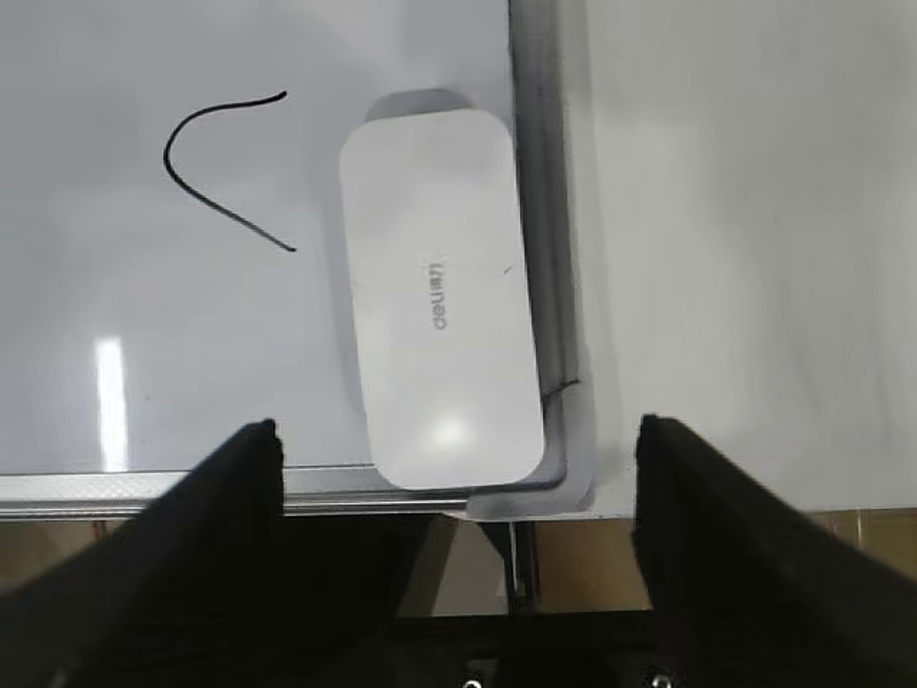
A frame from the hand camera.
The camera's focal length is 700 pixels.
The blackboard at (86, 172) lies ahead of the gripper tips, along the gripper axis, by 18.8 centimeters.
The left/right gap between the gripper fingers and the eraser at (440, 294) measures 0.3 centimeters to the left.
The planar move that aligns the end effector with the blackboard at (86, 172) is 14.4 centimeters to the left and 0.9 centimeters up.
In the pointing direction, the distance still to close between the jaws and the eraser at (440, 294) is 11.7 centimeters.
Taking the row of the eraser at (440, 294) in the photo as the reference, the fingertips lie below it.
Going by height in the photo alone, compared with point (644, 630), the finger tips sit higher.
